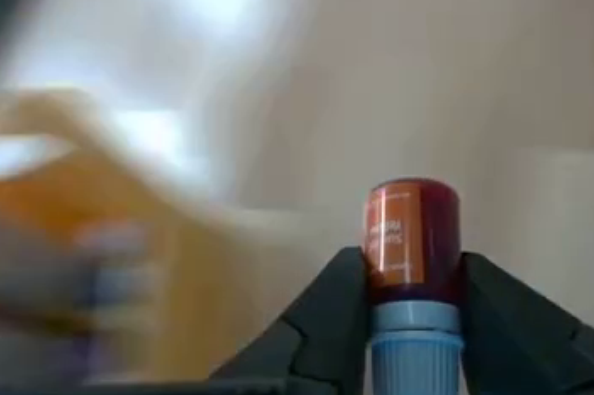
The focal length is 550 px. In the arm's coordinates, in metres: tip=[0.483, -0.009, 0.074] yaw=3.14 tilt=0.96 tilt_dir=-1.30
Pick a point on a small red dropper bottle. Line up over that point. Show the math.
Small red dropper bottle: at (413, 231)
Where the gripper would land: (426, 284)
Offset right in the picture ≈ 0.002 m
Offset up in the picture ≈ 0.004 m
Picture right, in the arm's axes = (cos(yaw), sin(yaw)) = (cos(3.14), sin(3.14)) = (-1.000, 0.002)
Picture up, in the arm's axes = (-sin(yaw), cos(yaw)) = (-0.002, -1.000)
Move = offset right * picture right + offset up * picture up = 0.002 * (-1.000, 0.002) + 0.004 * (-0.002, -1.000) = (-0.002, -0.004) m
Goal = tip + move = (0.483, -0.009) + (-0.002, -0.004) = (0.481, -0.013) m
Distance to move = sqrt((-0.002)^2 + (-0.004)^2) = 0.004 m
Already lined up (within 0.02 m)? 0.004 < 0.02, so yes
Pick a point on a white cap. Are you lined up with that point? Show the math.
White cap: at (416, 372)
Where the gripper would land: (426, 284)
Offset right in the picture ≈ 0.001 m
Offset up in the picture ≈ -0.020 m
Picture right, in the arm's axes = (cos(yaw), sin(yaw)) = (cos(3.14), sin(3.14)) = (-1.000, 0.002)
Picture up, in the arm's axes = (-sin(yaw), cos(yaw)) = (-0.002, -1.000)
Move = offset right * picture right + offset up * picture up = 0.001 * (-1.000, 0.002) + (-0.020) * (-0.002, -1.000) = (-0.001, 0.020) m
Goal = tip + move = (0.483, -0.009) + (-0.001, 0.020) = (0.482, 0.011) m
Distance to move = sqrt((-0.001)^2 + 0.020^2) = 0.02002 m
Lined up (within 0.02 m)? 0.02002 >= 0.02, so no
